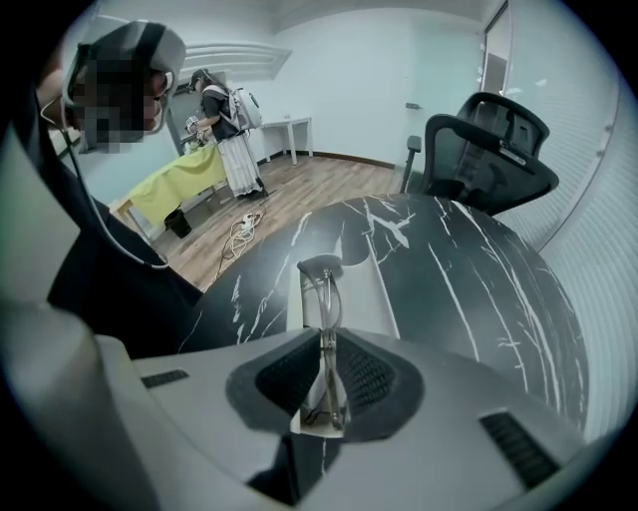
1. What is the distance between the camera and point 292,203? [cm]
159.1 cm
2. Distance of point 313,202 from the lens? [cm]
158.6 cm
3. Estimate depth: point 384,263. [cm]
18.7 cm
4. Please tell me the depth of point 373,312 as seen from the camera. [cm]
14.7 cm
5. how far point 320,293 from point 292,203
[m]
1.582 m
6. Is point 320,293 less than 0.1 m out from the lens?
No
